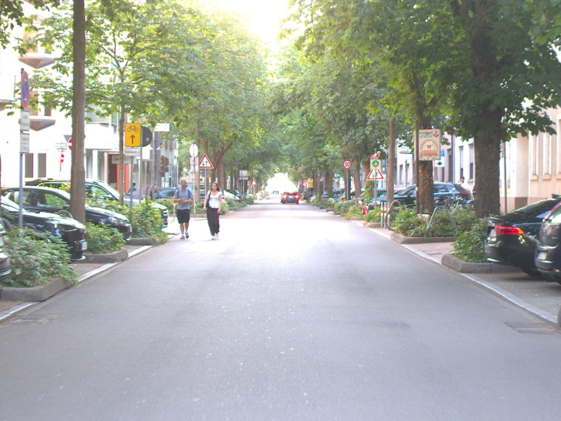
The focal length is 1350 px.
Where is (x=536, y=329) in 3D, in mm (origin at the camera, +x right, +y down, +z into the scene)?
(3062, 1410, 16094)

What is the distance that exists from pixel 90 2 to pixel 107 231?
5.37 m

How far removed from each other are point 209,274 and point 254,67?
43281 mm

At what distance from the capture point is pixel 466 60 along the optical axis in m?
26.6

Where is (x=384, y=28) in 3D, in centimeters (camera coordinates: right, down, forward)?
(186, -324, 2415)

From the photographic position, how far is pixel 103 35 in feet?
99.6

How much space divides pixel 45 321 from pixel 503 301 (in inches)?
272

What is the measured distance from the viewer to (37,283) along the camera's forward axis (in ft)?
64.8

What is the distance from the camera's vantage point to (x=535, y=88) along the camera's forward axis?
22.7 m

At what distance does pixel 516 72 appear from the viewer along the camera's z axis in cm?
2418

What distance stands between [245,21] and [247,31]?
2.28m

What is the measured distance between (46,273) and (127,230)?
12417 millimetres

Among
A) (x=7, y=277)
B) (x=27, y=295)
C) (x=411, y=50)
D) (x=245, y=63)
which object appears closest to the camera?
(x=7, y=277)

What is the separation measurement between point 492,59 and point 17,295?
11296 millimetres

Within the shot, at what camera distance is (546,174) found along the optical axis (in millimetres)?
51169

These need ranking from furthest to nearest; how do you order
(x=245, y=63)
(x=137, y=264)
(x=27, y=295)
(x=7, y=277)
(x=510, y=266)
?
(x=245, y=63) → (x=137, y=264) → (x=510, y=266) → (x=27, y=295) → (x=7, y=277)

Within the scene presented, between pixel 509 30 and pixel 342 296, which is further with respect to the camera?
pixel 509 30

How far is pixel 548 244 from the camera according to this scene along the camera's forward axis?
19.9 m

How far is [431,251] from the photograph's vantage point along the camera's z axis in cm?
3343

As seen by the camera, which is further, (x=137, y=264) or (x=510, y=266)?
(x=137, y=264)

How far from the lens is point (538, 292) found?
66.9 feet

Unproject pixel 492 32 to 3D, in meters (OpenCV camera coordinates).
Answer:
(3.76, -3.15, 23.92)

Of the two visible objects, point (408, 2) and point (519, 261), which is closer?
point (519, 261)
